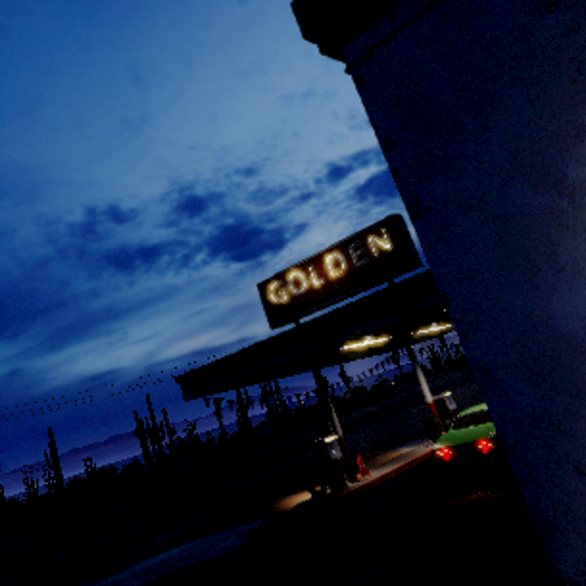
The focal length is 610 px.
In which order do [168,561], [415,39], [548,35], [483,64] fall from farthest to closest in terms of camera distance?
[168,561], [415,39], [483,64], [548,35]

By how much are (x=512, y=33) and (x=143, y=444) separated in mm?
73368

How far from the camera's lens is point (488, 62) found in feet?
6.61

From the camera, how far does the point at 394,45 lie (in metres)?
2.21

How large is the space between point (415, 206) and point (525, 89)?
1.65 feet

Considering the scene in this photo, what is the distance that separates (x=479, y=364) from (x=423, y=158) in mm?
713

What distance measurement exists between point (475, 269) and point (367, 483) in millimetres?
18611

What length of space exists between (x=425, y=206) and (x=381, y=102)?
16.7 inches

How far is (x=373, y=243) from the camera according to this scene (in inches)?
683

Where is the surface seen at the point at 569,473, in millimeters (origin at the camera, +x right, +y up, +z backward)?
(800, -515, -1980)

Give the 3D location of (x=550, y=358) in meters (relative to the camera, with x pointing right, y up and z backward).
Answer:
(0.76, -0.18, -1.98)

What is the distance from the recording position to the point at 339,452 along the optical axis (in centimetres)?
1986

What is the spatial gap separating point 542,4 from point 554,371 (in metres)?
1.11

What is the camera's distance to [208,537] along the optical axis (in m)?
19.0

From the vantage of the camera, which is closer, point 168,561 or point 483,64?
point 483,64

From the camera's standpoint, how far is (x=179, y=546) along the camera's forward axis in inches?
739

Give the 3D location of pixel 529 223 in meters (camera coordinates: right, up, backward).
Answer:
(0.72, 0.22, -1.98)

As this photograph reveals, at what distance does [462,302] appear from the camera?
7.00ft

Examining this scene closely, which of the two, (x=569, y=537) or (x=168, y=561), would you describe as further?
(x=168, y=561)

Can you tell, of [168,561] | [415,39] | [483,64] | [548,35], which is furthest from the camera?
[168,561]

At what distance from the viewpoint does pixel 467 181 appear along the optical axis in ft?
6.85

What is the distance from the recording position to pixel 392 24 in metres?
2.21
